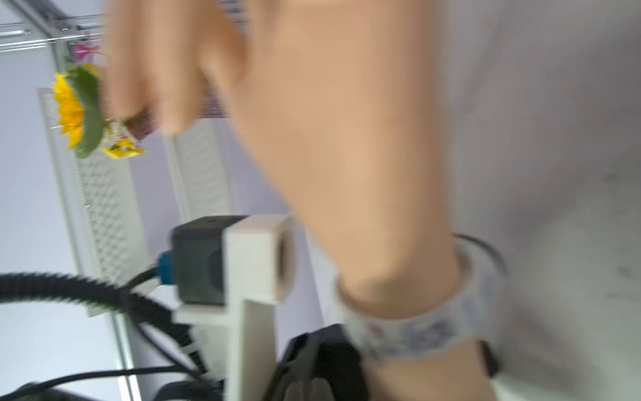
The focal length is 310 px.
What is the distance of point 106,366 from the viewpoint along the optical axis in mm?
569

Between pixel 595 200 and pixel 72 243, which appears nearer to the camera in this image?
pixel 595 200

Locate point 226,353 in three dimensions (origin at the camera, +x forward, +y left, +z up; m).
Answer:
(0.139, 0.044, -0.067)

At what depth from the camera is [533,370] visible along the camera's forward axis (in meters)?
0.125

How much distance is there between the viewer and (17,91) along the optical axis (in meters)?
0.563

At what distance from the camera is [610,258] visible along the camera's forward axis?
9.2 cm

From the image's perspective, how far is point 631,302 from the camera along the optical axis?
89 mm

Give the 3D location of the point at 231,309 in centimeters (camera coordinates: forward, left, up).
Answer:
(12.0, 3.6, -4.1)

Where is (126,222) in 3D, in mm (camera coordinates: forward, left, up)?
(571, 372, -39)

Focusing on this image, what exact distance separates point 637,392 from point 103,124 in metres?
0.415

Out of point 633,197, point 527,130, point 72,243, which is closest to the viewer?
point 633,197

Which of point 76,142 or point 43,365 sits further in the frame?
point 43,365

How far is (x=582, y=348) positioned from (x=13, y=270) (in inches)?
31.56

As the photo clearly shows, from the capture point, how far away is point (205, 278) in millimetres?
126

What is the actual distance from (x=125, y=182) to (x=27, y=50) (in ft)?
0.948

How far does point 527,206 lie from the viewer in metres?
0.116

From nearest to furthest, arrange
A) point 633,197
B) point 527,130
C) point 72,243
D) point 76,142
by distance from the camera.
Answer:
point 633,197
point 527,130
point 76,142
point 72,243

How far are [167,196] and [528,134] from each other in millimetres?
622

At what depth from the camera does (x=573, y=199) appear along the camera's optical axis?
9.9 centimetres

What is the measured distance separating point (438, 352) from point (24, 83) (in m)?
0.795

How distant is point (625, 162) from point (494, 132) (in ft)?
0.143

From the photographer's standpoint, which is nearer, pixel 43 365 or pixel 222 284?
pixel 222 284

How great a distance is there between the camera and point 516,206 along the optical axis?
0.121 m
